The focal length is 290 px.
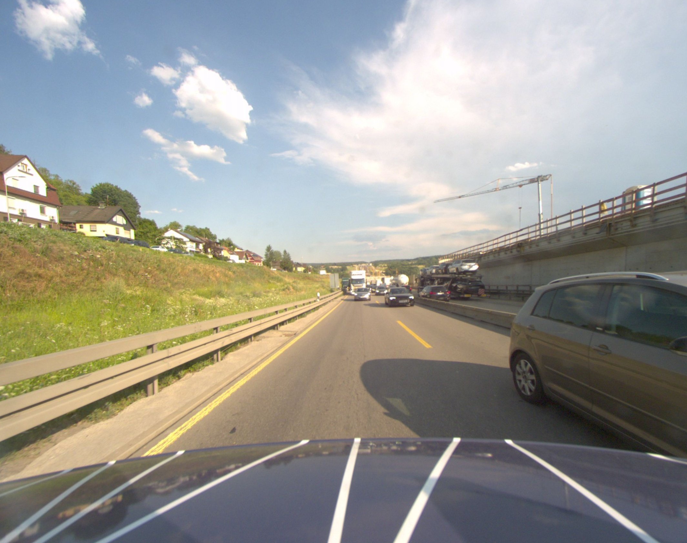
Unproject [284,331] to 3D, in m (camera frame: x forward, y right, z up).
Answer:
(11.29, -2.23, -2.34)

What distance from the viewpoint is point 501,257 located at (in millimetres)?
31492

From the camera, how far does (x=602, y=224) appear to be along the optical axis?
18.0m

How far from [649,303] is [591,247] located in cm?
2233

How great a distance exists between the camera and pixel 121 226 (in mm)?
63882

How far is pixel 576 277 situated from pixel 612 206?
643cm

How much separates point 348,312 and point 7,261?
16539 millimetres

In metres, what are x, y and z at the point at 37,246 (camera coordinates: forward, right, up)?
(18.03, -17.54, 1.33)

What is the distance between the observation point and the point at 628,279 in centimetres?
1718

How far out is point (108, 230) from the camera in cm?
6002

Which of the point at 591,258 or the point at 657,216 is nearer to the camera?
the point at 657,216

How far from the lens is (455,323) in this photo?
12.0 metres

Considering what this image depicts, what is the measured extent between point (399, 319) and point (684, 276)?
14675 millimetres

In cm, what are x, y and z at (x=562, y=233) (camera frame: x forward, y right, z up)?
(2179, 1677, 287)

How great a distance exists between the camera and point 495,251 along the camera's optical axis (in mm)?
32811

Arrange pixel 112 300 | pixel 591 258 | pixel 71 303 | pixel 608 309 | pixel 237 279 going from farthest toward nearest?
pixel 237 279 > pixel 591 258 > pixel 112 300 > pixel 71 303 > pixel 608 309

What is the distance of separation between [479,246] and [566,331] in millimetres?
37572

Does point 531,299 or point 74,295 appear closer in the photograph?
point 531,299

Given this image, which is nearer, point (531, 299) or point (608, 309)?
point (608, 309)

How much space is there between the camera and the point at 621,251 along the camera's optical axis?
17.8 m

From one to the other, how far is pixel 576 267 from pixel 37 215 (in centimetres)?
6670

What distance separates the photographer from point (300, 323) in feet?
44.5

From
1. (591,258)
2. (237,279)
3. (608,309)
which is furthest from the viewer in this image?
(237,279)
